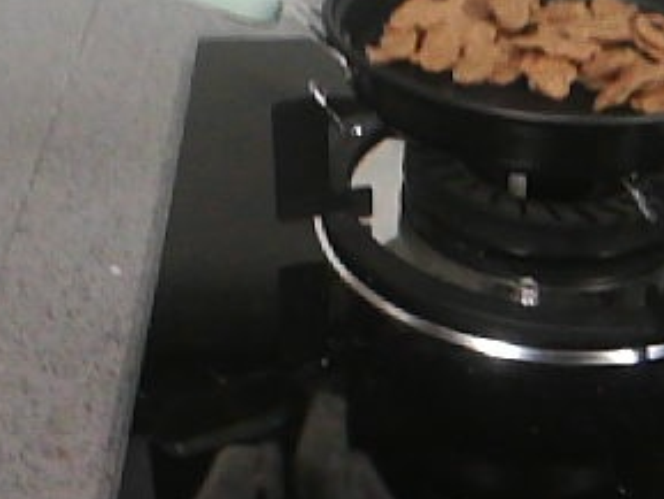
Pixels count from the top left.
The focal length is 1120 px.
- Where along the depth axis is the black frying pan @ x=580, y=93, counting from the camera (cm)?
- ~38.4cm
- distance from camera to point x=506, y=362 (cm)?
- ~36.9cm
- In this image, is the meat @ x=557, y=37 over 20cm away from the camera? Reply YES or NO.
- YES
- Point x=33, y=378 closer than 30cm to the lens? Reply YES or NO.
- NO
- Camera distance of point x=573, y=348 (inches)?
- ~14.4in
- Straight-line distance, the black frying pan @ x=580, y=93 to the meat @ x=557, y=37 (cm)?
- ~2.8cm
